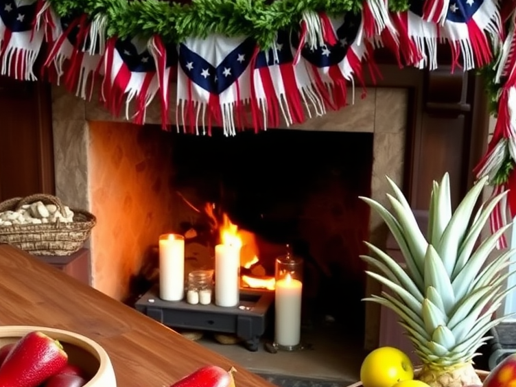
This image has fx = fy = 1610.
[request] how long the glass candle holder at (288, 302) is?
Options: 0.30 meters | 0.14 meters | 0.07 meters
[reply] 0.30 meters
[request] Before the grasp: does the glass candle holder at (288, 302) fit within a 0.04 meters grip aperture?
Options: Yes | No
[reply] No
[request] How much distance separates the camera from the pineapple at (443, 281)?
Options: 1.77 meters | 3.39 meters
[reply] 1.77 meters
